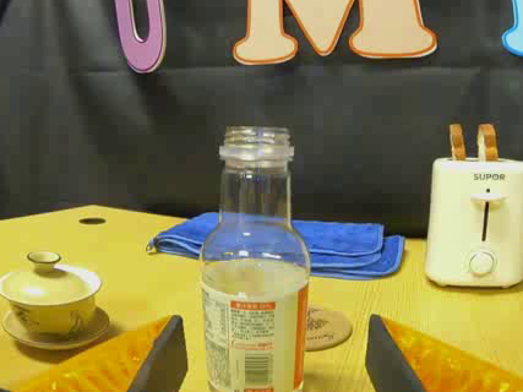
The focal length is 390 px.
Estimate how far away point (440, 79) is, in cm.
61.0
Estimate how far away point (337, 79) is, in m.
0.667
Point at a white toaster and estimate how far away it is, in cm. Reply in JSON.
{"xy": [479, 221], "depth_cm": 39.1}
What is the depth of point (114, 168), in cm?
85.5
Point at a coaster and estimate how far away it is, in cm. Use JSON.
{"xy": [332, 327], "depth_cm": 32.4}
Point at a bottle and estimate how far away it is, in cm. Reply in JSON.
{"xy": [255, 276], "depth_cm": 18.2}
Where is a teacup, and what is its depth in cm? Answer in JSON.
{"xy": [49, 295], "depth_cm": 24.7}
